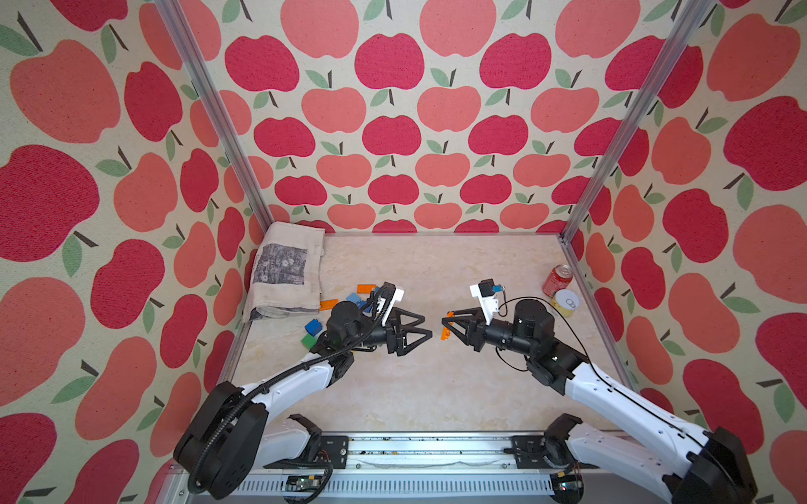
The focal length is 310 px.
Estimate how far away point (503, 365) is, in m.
0.673
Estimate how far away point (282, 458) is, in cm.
74.2
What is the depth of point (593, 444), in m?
0.589
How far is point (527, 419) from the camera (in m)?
0.806
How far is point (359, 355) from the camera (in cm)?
91.7
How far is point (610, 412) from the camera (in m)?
0.498
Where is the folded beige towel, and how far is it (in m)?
(285, 280), 1.021 m
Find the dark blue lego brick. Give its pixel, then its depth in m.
(312, 328), 0.952 m
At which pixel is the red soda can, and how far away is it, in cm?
(560, 278), 97.1 cm
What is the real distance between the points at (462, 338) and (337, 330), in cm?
27.3
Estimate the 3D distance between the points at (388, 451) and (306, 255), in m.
0.692
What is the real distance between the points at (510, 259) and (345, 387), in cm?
73.6
